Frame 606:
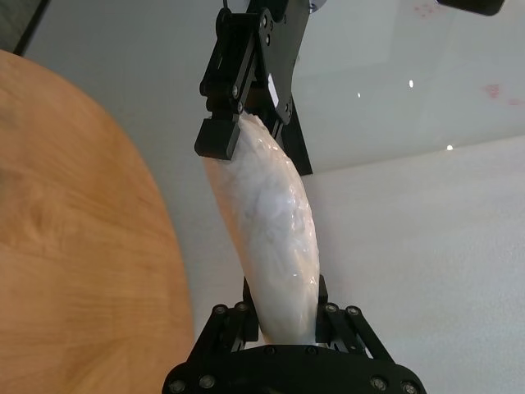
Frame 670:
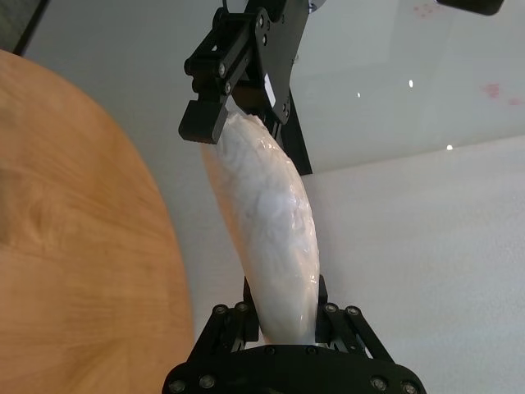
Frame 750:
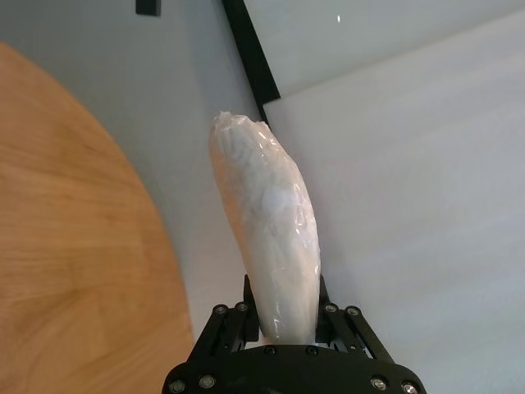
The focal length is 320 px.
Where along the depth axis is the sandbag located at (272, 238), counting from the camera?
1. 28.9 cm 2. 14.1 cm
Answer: 2. 14.1 cm
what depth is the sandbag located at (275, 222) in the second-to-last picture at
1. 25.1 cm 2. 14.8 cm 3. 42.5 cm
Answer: 2. 14.8 cm
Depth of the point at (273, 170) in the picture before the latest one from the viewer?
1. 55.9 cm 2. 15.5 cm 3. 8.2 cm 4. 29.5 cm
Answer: 2. 15.5 cm
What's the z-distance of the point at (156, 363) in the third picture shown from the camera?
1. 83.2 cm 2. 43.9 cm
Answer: 2. 43.9 cm
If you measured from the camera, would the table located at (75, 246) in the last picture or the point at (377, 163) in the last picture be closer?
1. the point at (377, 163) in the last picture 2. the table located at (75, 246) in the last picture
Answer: 2. the table located at (75, 246) in the last picture
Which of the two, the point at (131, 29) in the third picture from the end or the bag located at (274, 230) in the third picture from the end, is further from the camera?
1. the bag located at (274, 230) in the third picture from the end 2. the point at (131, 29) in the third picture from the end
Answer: 2. the point at (131, 29) in the third picture from the end
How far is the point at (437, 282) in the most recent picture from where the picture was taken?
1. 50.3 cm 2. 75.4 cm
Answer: 1. 50.3 cm
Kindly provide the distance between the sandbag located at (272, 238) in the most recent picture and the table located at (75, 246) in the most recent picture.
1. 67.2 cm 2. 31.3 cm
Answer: 2. 31.3 cm
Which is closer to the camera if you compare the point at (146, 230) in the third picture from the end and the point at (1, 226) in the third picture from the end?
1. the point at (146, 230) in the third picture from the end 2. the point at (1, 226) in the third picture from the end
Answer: 2. the point at (1, 226) in the third picture from the end
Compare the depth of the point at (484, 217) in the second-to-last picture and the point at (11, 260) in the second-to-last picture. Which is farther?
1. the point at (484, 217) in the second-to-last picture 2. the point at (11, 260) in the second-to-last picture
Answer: 1. the point at (484, 217) in the second-to-last picture
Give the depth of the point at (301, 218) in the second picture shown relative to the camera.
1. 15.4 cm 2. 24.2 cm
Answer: 1. 15.4 cm
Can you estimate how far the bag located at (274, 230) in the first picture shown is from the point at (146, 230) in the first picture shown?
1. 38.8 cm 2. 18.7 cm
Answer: 1. 38.8 cm
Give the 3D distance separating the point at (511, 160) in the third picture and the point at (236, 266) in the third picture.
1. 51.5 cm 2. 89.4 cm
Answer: 1. 51.5 cm
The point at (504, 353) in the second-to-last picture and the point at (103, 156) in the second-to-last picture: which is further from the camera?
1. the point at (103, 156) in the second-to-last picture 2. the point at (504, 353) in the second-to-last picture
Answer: 2. the point at (504, 353) in the second-to-last picture
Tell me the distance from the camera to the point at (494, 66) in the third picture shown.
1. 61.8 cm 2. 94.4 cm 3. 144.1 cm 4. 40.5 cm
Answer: 1. 61.8 cm
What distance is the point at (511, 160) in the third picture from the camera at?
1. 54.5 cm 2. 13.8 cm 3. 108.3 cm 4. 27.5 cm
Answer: 1. 54.5 cm
